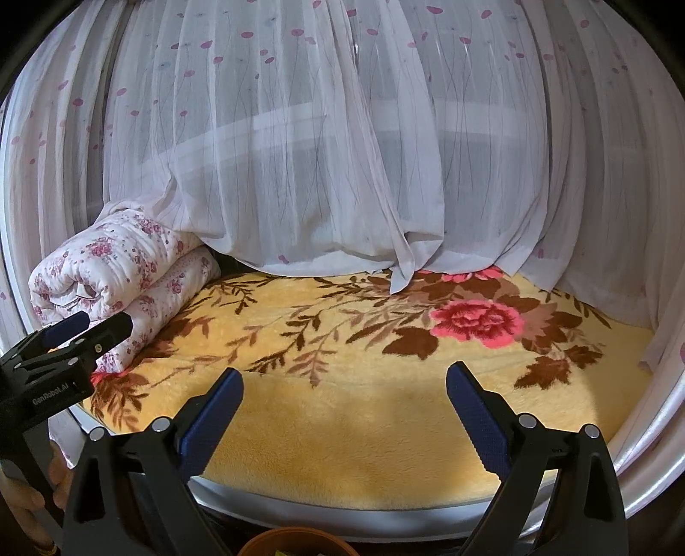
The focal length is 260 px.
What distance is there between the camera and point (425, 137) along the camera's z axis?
0.552 metres

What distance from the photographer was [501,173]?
57.2 centimetres

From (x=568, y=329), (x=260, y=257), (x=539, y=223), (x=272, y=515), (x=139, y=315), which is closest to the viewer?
(x=272, y=515)

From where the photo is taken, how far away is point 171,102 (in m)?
0.504

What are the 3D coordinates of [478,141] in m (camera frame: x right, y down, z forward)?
(0.365, -0.424, 0.558)

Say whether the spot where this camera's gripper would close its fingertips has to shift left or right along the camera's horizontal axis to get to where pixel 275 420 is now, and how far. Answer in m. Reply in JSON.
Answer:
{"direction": "left", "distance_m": 0.089}

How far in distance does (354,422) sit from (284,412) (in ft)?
0.305

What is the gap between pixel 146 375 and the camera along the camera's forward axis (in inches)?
15.00

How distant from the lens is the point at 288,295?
67.4 cm

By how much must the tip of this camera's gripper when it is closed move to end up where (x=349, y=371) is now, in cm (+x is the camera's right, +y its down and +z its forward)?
(0.7, 8.5, 28.5)

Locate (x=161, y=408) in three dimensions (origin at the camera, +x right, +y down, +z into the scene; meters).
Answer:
(-0.281, 0.172, 0.303)

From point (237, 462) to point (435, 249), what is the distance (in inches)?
25.59

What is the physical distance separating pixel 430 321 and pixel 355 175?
0.396m

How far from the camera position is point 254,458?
250 millimetres

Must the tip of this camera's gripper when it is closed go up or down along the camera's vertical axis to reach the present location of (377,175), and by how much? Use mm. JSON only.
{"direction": "up", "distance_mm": 319}

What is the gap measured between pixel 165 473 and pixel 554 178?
886 mm

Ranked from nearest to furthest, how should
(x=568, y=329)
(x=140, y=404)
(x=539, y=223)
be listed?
1. (x=140, y=404)
2. (x=568, y=329)
3. (x=539, y=223)

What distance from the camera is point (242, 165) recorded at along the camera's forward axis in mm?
630

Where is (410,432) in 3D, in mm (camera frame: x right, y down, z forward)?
(75, 157, 267)

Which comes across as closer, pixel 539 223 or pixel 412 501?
pixel 412 501

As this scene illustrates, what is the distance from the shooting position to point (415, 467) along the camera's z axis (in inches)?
8.87

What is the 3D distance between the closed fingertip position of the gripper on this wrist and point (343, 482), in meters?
0.183

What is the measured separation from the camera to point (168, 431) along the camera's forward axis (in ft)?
0.204

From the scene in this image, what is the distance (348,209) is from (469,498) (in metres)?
0.679

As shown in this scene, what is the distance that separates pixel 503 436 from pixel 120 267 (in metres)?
0.642

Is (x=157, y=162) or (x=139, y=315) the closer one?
(x=139, y=315)
